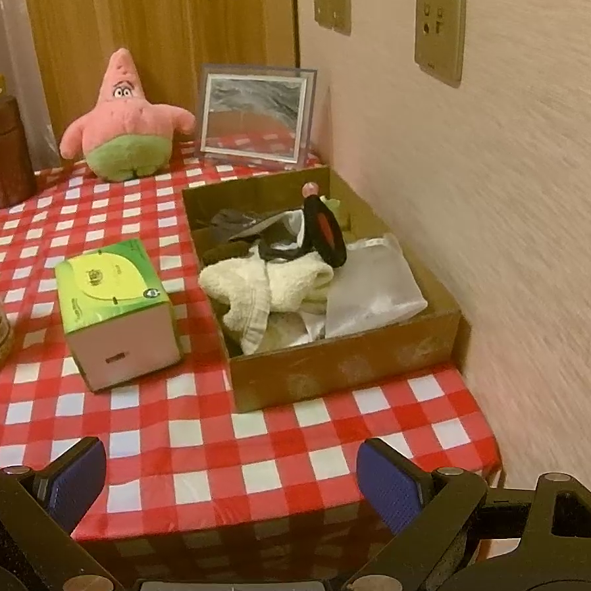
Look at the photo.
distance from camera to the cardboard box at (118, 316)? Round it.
Approx. 42 centimeters

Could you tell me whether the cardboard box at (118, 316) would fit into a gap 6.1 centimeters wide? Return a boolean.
False

